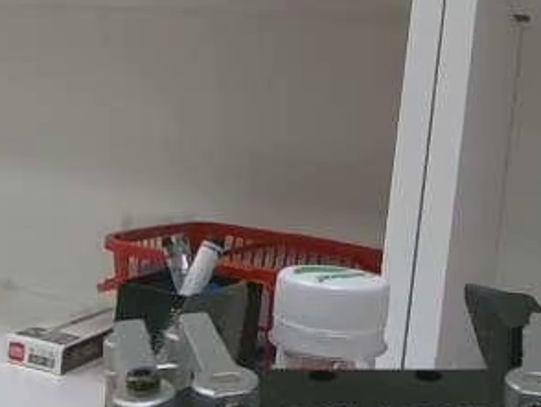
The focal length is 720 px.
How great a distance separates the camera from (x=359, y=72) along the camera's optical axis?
2.208ft

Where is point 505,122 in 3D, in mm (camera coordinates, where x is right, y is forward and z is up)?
(193, 579, 66)

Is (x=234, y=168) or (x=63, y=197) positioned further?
(x=63, y=197)

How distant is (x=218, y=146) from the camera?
0.74 metres

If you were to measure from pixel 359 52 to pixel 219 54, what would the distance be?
0.15 metres

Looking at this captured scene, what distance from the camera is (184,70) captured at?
2.467 ft

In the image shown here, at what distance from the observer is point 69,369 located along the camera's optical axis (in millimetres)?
612

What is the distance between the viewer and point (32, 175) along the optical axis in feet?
2.76

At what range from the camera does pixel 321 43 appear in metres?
0.69

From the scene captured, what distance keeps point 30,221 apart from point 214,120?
0.858 ft

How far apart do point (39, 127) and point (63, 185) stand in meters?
0.07

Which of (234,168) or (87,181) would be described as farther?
(87,181)

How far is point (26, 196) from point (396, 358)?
55.8cm

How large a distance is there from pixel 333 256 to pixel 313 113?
0.14 m

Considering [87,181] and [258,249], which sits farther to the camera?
[87,181]

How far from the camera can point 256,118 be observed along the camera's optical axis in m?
0.72

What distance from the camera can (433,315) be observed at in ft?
1.36

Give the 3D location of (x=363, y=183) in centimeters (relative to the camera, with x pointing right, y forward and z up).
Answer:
(8.8, 67.8, 1.9)

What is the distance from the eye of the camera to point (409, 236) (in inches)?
16.52

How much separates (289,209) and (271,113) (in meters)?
0.10

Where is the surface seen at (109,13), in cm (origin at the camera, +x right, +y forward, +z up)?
(-17.5, 78.6, 20.8)
